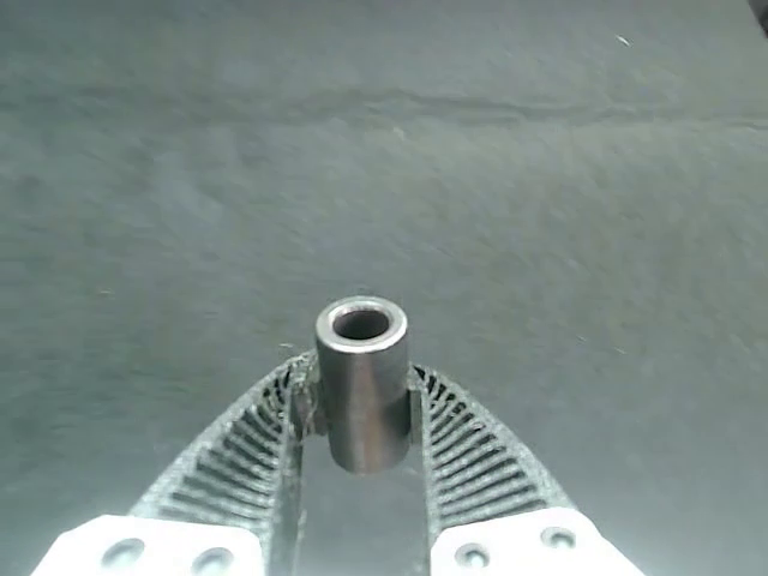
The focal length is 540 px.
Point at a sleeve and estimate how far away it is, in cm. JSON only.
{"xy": [360, 359], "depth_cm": 11.0}
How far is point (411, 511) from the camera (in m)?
0.174
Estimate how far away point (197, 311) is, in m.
0.168
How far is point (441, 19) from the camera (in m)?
0.263
